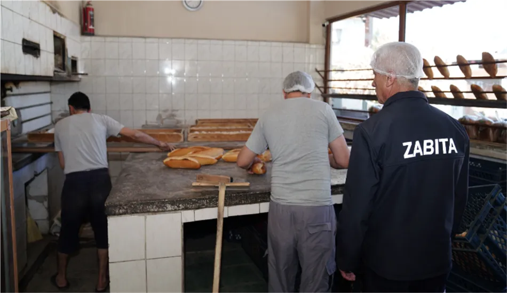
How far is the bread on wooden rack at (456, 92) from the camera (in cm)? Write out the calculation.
Edge pixels: (452, 84), (460, 98)
True size ≈ 14.4 cm
Size in the image = √((460 − 452)² + (98 − 84)²) = 16 px
Focal length ≈ 420 px
Depth = focal length × true size / size in the image = 420 × 14.4 / 16 = 378.0 cm
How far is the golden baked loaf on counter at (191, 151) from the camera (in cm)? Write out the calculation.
Edge pixels: (167, 153), (210, 148)
True size ≈ 33.4 cm
Size in the image = √((210 − 167)² + (153 − 148)²) = 43 px
Depth = focal length × true size / size in the image = 420 × 33.4 / 43 = 326.2 cm
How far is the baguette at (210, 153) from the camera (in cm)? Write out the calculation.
Edge pixels: (193, 152), (221, 157)
True size ≈ 22.6 cm
Size in the image = √((221 − 193)² + (157 − 152)²) = 28 px
Depth = focal length × true size / size in the image = 420 × 22.6 / 28 = 339.0 cm
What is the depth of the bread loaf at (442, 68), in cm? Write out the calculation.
Edge pixels: (435, 56), (448, 77)
True size ≈ 23.8 cm
Size in the image = √((448 − 435)² + (77 − 56)²) = 25 px
Depth = focal length × true size / size in the image = 420 × 23.8 / 25 = 399.8 cm
